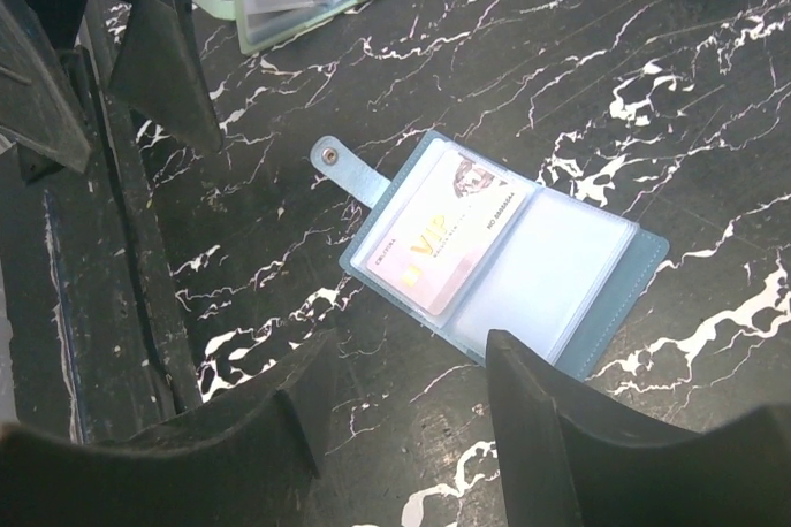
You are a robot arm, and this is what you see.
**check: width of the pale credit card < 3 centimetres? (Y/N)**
N

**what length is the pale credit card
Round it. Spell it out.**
nine centimetres

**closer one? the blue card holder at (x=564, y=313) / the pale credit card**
the blue card holder

